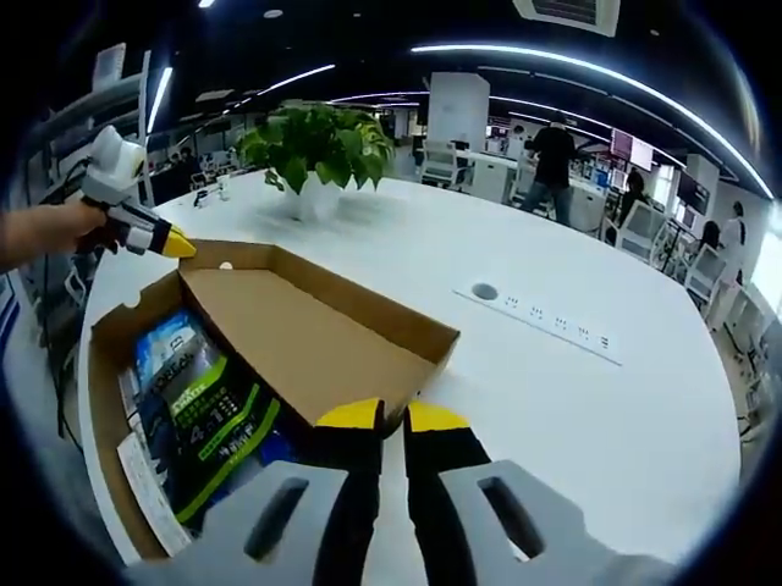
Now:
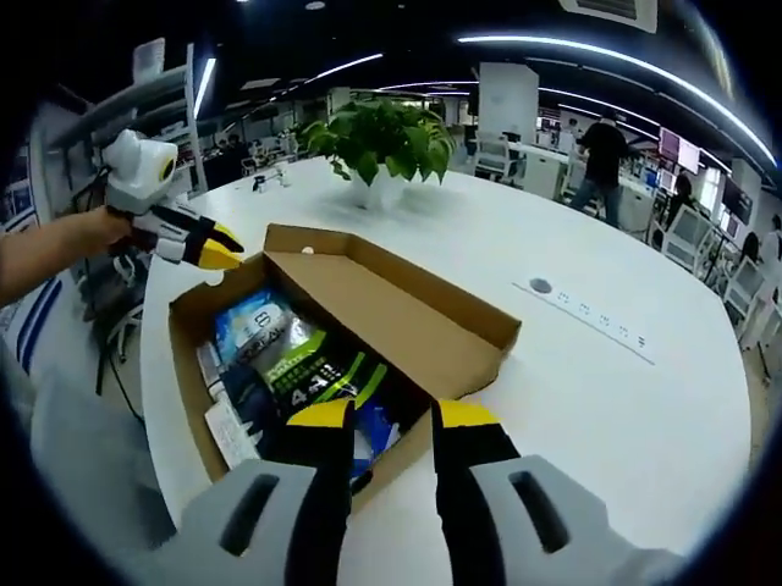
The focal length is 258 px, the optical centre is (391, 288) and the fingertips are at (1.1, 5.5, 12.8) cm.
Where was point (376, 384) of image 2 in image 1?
[271, 421]
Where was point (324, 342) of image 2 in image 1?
[224, 371]
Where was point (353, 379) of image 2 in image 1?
[250, 414]
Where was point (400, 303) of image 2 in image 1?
[323, 320]
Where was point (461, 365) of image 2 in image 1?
[386, 384]
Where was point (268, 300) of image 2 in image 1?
[185, 323]
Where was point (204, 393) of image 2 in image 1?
[123, 425]
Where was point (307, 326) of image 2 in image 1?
[213, 352]
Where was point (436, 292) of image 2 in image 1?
[364, 305]
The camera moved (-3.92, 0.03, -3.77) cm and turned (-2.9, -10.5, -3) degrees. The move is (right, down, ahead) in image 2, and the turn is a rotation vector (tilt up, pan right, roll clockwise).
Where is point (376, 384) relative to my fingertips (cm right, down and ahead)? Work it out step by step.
Same point in image 1: (271, 421)
Lens distortion: too large to triangulate
Depth by eye ≈ 17.8 cm
Right of the camera ≈ -1.1 cm
Down from the camera ≈ 7.0 cm
Offset = (right, down, depth) - fingertips = (-1.1, 7.0, 17.8) - (1.1, 5.5, 12.8) = (-2.2, 1.5, 5.0) cm
If I closed now, would that point be between the fingertips? no
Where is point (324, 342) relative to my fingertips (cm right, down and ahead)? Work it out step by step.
Same point in image 1: (224, 371)
Lens distortion: too large to triangulate
Depth by eye ≈ 22.7 cm
Right of the camera ≈ -6.2 cm
Down from the camera ≈ 4.9 cm
Offset = (right, down, depth) - fingertips = (-6.2, 4.9, 22.7) - (1.1, 5.5, 12.8) = (-7.3, -0.6, 9.9) cm
If I closed now, would that point be between the fingertips? no
